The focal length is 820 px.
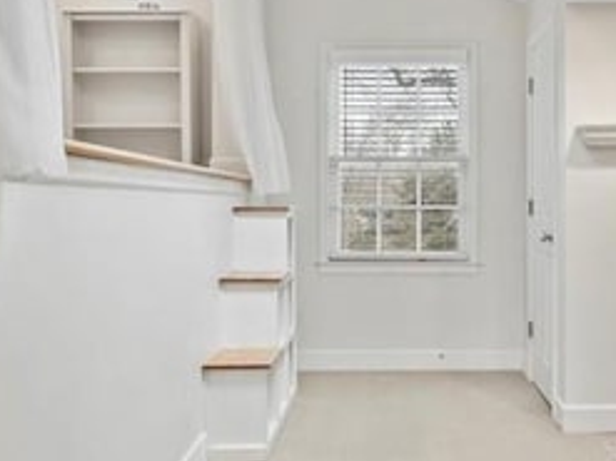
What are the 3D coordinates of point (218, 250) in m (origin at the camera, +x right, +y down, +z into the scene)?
(-0.38, 0.08, 3.72)

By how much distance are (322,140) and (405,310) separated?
1147 mm

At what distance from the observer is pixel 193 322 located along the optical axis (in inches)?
126

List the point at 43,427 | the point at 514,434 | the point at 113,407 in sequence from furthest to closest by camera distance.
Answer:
the point at 514,434, the point at 113,407, the point at 43,427

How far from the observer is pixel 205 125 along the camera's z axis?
202 inches

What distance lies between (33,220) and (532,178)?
3367 mm

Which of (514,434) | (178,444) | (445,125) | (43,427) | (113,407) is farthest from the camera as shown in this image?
(445,125)

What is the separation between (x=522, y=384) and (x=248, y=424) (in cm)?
187

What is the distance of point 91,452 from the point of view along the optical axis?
6.94 feet

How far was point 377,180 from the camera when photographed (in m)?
5.03

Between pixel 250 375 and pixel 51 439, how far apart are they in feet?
4.93

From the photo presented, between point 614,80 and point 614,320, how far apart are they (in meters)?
1.07

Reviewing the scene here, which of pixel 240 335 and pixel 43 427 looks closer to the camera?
pixel 43 427

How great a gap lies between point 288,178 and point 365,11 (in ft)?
3.95

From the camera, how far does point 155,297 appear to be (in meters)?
2.69

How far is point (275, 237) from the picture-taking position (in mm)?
4128

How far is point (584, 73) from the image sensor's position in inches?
140

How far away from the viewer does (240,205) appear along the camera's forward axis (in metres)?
4.28

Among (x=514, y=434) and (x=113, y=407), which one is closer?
(x=113, y=407)

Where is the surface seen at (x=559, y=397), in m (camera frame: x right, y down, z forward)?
(1.16, 0.77, 3.71)

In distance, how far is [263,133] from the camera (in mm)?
4259

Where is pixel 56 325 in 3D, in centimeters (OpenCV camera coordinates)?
(-54, 20, 190)

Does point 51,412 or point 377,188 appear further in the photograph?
point 377,188
